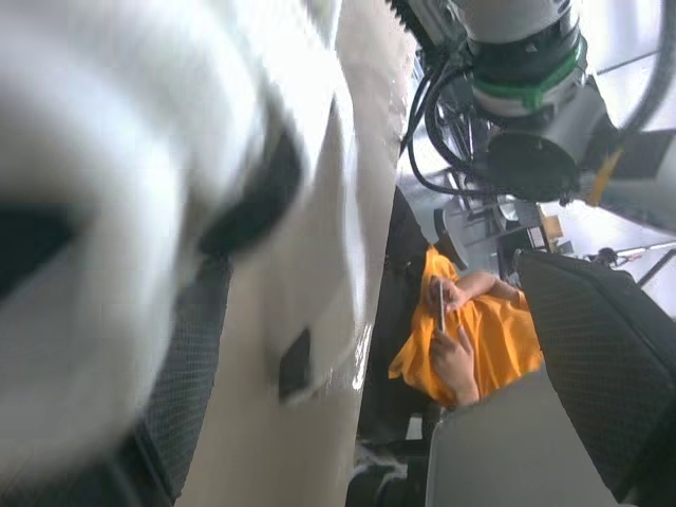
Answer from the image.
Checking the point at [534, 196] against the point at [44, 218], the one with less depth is the point at [44, 218].
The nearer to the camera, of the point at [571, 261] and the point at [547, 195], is the point at [571, 261].
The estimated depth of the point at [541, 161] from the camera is 10.7 inches.
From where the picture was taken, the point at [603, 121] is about 9.9 inches away.
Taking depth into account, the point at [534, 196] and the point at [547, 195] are 0.3 inches apart.
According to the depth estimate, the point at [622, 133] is 9.9 inches from the camera.
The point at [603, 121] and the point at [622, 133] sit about 0.5 inches from each other.
